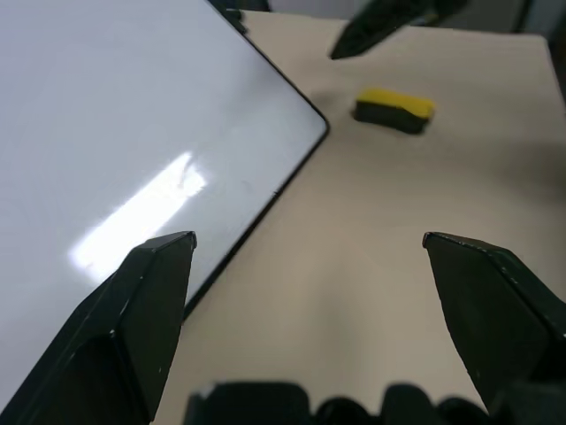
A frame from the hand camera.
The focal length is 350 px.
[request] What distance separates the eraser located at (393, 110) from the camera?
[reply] Around 30.3 centimetres
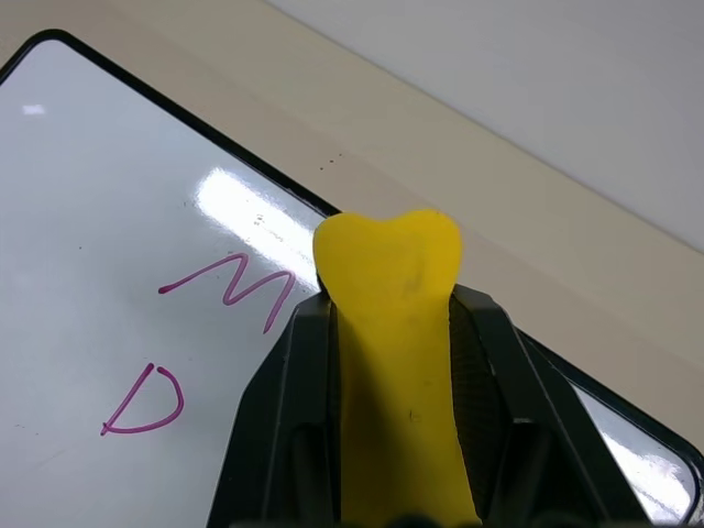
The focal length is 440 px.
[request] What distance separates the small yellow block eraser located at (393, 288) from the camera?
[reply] Around 9.0 centimetres
